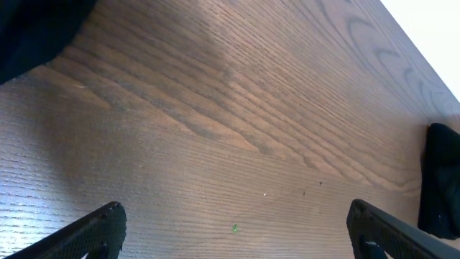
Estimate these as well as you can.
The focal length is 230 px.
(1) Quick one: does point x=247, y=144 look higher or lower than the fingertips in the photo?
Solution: In the photo, point x=247, y=144 appears higher than the fingertips.
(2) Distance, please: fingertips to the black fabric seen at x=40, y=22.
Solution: Right now, the black fabric seen at x=40, y=22 is 16 cm from the gripper tips.
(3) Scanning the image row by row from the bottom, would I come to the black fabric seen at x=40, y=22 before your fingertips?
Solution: No.
